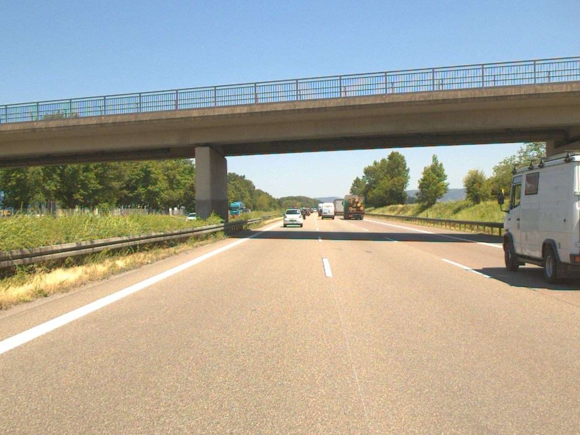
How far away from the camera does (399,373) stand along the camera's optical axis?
21.7 ft

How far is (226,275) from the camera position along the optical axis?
55.1ft

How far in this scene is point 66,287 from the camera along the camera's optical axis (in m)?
13.9

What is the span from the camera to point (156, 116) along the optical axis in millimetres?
39401

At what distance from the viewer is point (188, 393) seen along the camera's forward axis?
5.98 m

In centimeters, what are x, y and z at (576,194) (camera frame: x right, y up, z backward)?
(562, 42, -1344)

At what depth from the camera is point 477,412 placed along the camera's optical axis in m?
5.26

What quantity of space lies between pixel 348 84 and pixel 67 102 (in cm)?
1770

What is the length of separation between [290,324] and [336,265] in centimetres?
1009

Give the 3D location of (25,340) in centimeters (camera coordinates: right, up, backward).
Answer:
(-314, -139, -841)

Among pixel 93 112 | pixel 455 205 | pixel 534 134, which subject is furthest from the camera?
pixel 455 205

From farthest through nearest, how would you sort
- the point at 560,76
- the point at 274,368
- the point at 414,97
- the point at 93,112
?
the point at 93,112 → the point at 414,97 → the point at 560,76 → the point at 274,368

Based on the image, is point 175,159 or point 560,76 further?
point 175,159

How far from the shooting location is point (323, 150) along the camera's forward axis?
45.9 meters

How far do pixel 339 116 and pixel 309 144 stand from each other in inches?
319

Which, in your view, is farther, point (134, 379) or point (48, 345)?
point (48, 345)

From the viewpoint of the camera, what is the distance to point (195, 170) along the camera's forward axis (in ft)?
134

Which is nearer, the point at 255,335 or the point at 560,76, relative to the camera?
the point at 255,335

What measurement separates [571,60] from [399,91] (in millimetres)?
8109

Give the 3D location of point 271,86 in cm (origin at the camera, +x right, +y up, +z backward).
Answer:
(-102, 667, -3713)

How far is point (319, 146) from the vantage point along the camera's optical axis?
4539cm

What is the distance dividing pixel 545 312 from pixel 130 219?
1748 centimetres

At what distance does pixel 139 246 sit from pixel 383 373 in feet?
48.5
